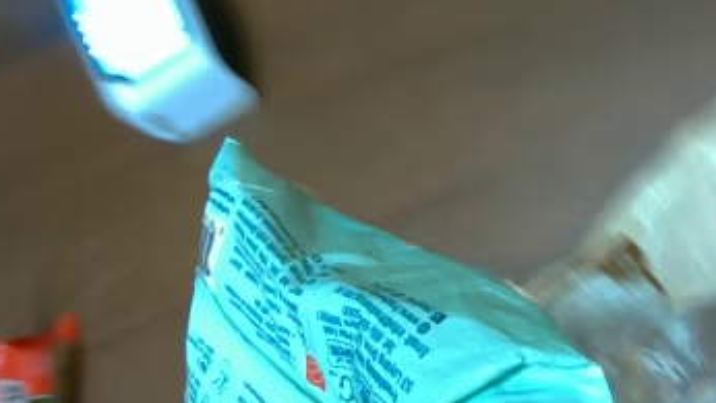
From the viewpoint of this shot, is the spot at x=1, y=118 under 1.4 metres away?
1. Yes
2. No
1
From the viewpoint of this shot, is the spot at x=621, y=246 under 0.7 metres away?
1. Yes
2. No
1
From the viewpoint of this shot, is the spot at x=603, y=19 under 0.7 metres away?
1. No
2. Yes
2
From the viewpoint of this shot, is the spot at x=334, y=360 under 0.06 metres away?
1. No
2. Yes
1
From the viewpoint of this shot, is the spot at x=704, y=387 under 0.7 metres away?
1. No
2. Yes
2
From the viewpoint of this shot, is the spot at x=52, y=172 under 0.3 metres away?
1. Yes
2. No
2
